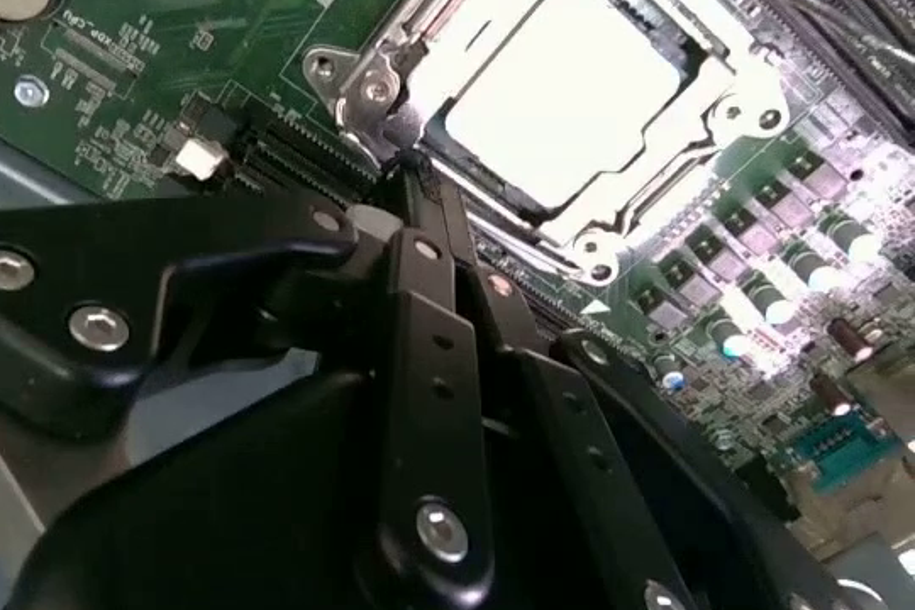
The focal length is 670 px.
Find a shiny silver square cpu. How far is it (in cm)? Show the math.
Pixel: (568, 102)
Endpoints: (502, 176), (634, 26)
Apparent span = sqrt((634 - 502)^2 + (176 - 26)^2) = 200 px
Physical span ≈ 4.4 cm
Depth = focal length * physical span / apparent span = 670 * 4.4 / 200 = 14.7 cm
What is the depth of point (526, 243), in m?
0.18
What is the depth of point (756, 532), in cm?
8.9
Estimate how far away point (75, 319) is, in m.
0.07
